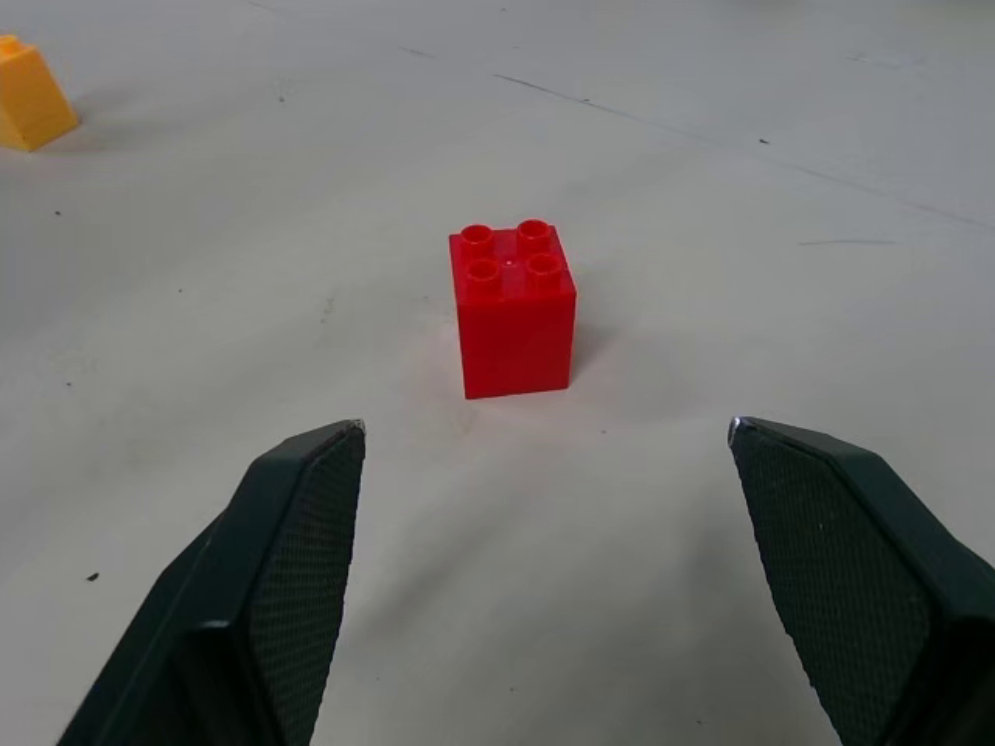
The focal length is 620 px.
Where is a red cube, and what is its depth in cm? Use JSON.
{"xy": [513, 308], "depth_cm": 15.4}
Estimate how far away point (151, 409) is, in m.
0.175
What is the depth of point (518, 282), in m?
0.158
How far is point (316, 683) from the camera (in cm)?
7.5
